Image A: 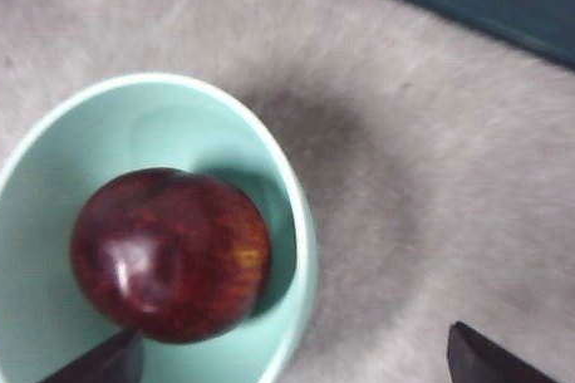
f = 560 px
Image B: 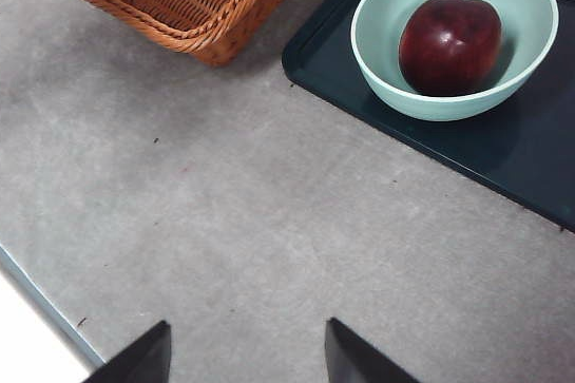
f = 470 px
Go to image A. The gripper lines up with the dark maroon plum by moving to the left.
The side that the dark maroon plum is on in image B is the right.
